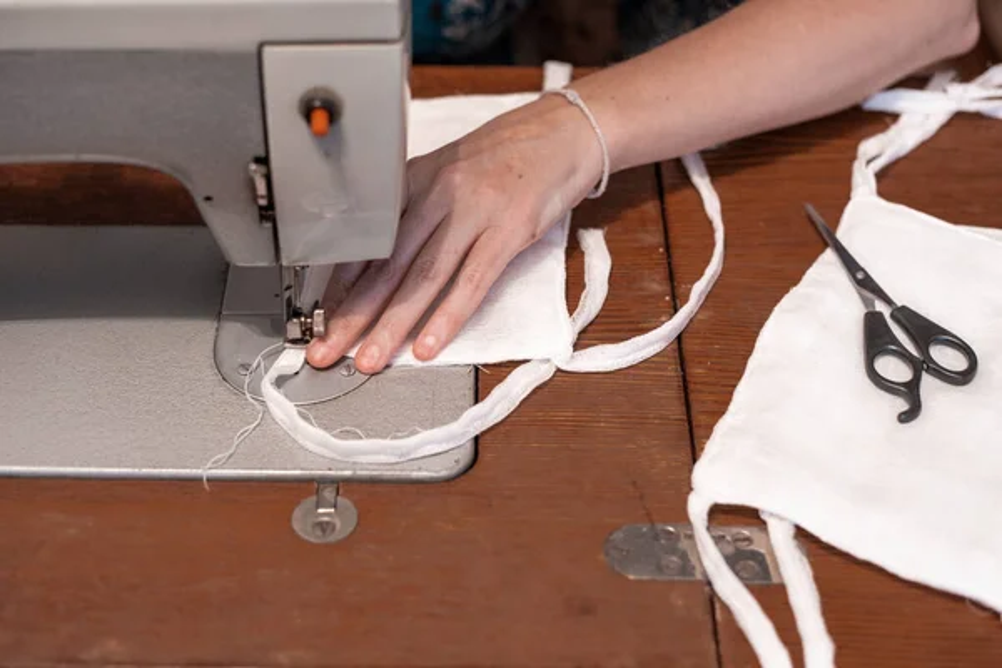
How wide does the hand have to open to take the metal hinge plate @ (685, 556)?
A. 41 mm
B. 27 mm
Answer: B
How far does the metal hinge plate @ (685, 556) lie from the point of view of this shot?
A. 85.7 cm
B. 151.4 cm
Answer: A
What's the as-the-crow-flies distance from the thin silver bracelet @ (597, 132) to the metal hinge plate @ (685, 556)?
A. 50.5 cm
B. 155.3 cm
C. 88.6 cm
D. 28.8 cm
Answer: D
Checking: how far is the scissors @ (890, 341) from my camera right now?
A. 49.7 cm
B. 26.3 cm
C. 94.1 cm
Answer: C
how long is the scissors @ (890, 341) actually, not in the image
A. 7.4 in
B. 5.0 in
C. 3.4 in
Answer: B
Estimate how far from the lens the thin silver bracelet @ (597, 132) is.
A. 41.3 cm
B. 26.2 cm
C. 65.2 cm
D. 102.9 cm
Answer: D
